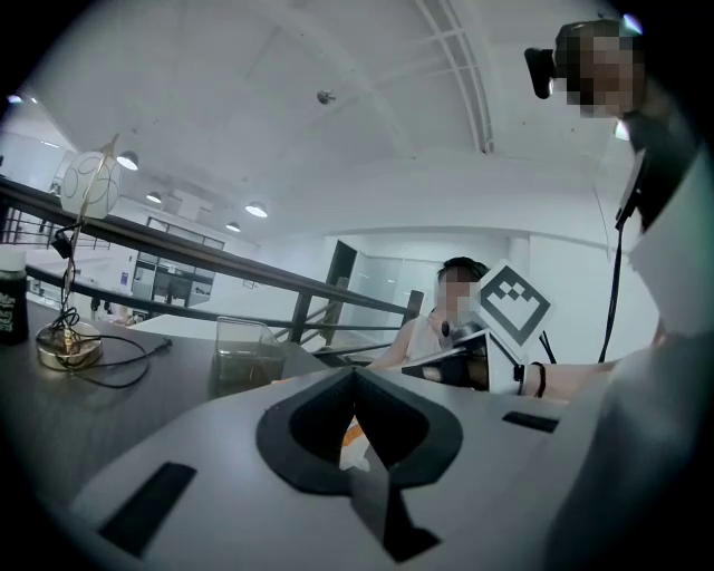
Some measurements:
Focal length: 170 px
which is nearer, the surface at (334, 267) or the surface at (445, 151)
The surface at (445, 151) is nearer.
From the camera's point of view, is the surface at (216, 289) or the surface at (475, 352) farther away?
The surface at (216, 289) is more distant.
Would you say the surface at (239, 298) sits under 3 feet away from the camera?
no
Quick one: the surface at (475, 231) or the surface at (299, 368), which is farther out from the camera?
It would be the surface at (475, 231).
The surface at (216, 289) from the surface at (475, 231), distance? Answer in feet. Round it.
Best guess: 22 feet.
